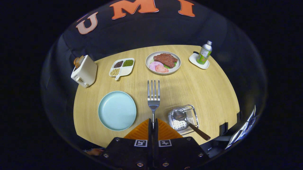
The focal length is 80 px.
Prompt: Length of the straight line joining the wooden table @ [201, 89] and the steel fork @ [154, 103]?
Options: 295 millimetres | 562 millimetres
Response: 295 millimetres

Prompt: How far is it from the spot at pixel [119, 71] over to the light blue plate @ [117, 110]?
Options: 266 millimetres | 143 millimetres
Response: 266 millimetres

Prompt: Any idea how far the green bottle @ [205, 53] is from the white saucer @ [194, 61]?
Options: 107 millimetres | 159 millimetres | 345 millimetres | 234 millimetres
Response: 107 millimetres

